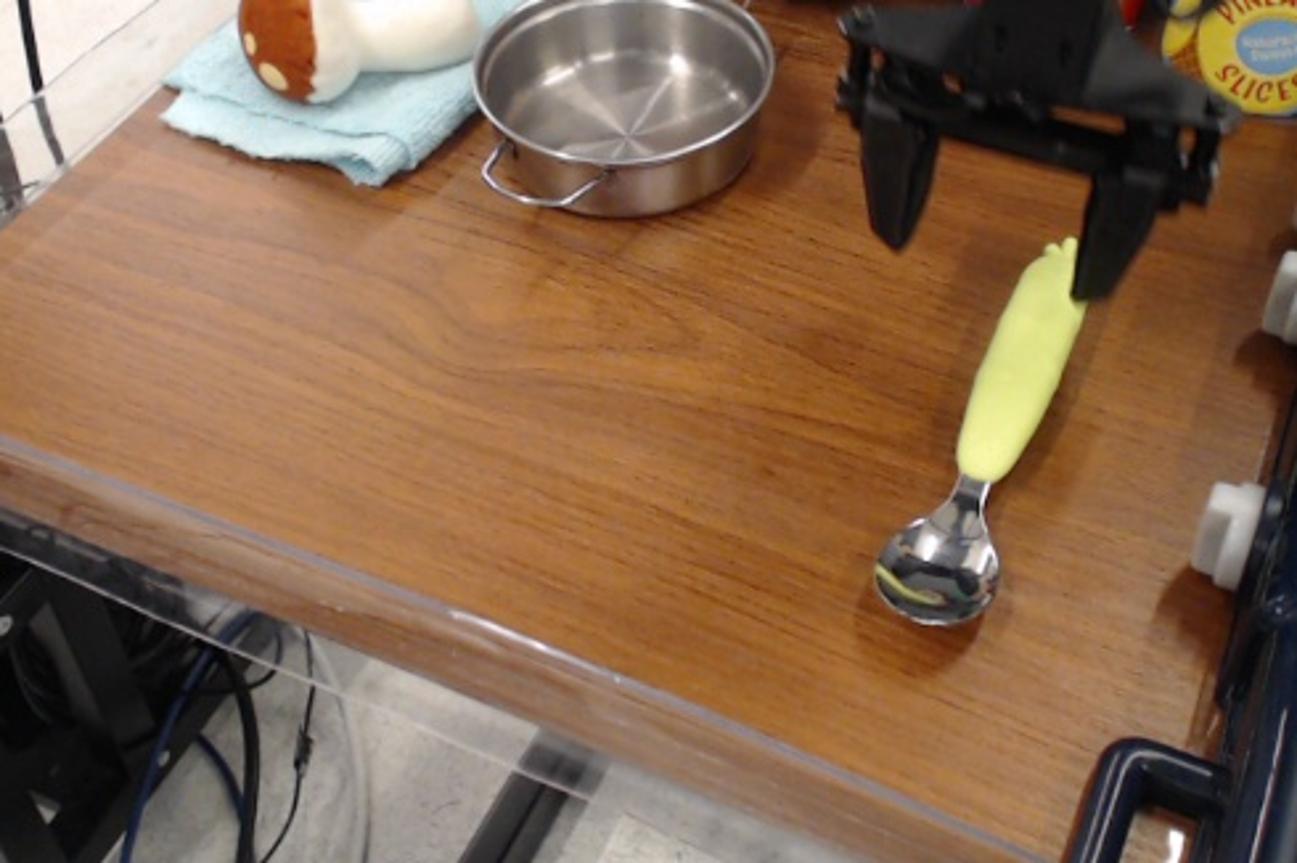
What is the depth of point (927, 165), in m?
0.457
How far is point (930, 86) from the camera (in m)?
0.430
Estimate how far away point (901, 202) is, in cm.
44.2
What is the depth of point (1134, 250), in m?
0.421
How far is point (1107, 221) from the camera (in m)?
0.417
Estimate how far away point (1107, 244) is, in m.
0.423
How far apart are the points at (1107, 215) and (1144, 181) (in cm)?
1.6
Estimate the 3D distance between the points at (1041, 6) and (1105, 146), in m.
0.048
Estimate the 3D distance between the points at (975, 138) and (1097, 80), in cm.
3.8
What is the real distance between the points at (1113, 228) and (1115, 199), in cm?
1.0
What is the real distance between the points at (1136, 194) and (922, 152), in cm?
6.3
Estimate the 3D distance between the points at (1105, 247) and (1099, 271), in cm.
0.9
